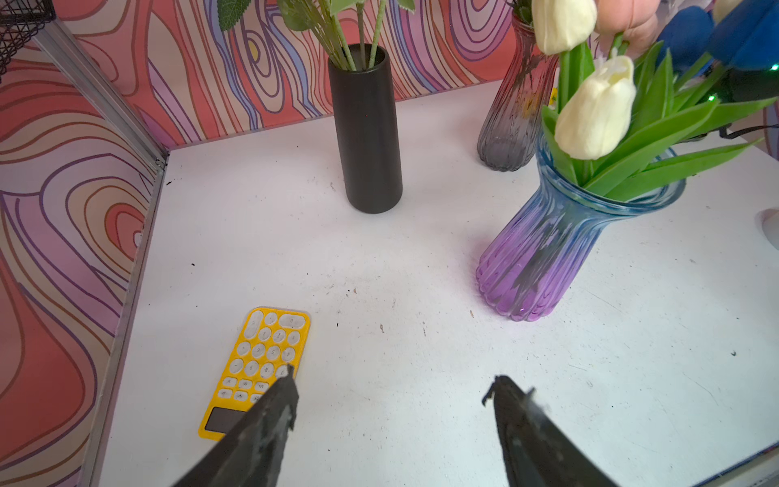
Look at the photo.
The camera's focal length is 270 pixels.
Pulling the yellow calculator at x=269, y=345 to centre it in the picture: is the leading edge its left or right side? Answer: right
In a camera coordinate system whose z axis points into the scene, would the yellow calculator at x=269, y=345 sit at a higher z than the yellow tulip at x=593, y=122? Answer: yes
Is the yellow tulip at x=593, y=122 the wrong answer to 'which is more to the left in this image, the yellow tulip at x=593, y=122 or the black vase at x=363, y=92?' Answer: yes
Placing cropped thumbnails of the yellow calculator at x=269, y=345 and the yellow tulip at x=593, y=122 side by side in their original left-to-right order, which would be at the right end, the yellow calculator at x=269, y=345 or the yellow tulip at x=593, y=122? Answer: the yellow tulip
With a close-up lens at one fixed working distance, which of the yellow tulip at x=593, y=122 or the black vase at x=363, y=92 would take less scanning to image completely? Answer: the yellow tulip
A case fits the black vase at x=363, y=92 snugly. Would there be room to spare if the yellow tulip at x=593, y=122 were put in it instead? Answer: yes
